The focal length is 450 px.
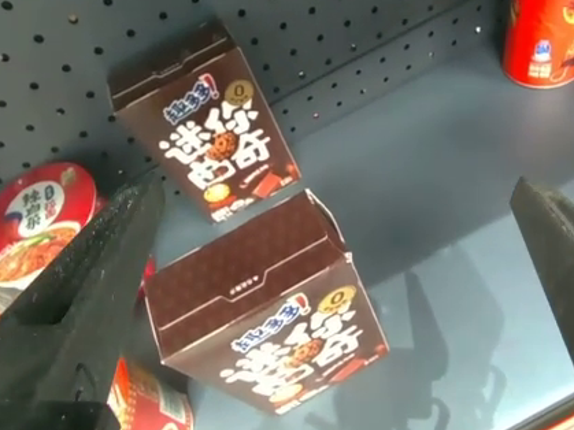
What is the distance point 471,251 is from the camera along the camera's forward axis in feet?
1.074

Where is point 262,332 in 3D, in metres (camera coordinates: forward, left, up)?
(0.198, 0.011, -0.051)

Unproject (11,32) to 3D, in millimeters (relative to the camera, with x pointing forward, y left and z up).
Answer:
(275, 166, 110)

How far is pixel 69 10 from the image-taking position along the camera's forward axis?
0.915 ft

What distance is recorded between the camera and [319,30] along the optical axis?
14.08 inches

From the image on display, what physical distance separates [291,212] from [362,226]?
0.576ft

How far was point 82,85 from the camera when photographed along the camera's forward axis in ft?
1.039

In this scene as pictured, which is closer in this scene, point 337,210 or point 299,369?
point 299,369

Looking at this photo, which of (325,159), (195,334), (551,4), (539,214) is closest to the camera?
(539,214)

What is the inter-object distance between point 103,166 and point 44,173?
4.4 cm

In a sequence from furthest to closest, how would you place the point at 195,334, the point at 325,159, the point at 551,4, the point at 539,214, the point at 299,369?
the point at 325,159 > the point at 551,4 > the point at 299,369 > the point at 195,334 > the point at 539,214

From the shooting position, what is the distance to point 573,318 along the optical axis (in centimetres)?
8.7

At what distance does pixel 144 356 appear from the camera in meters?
0.345

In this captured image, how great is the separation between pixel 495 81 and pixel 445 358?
0.256m

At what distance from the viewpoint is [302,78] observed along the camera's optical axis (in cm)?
38.5

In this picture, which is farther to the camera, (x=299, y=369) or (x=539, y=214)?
(x=299, y=369)

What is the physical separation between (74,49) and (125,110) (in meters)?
0.056

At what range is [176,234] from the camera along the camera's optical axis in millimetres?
406

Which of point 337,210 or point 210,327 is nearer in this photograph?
point 210,327

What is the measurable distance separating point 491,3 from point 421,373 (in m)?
0.330

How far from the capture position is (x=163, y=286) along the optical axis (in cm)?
19.7

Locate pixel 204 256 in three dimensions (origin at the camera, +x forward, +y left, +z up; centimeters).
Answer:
(20.0, 3.6, -1.8)
